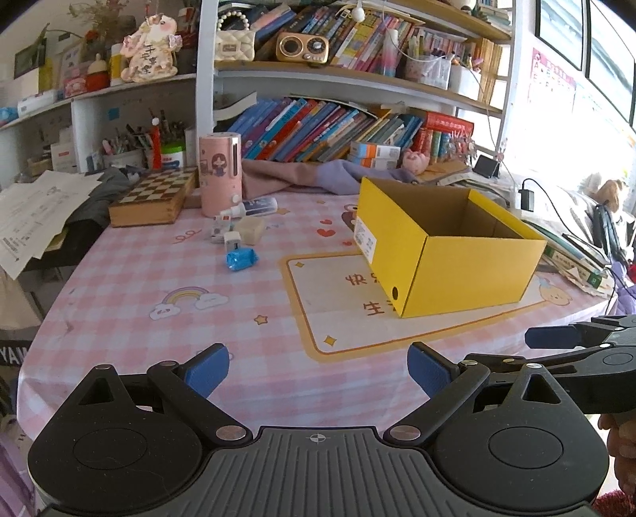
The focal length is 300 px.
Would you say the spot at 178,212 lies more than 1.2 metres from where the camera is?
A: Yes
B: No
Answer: B: No
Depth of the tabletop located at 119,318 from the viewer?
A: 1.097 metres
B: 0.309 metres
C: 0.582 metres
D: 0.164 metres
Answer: B: 0.309 metres
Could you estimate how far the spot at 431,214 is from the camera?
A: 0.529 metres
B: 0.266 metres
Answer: A: 0.529 metres
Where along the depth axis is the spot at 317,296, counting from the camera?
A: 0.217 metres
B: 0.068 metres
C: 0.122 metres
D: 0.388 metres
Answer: D: 0.388 metres
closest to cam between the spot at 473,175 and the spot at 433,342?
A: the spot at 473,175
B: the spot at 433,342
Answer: B: the spot at 433,342
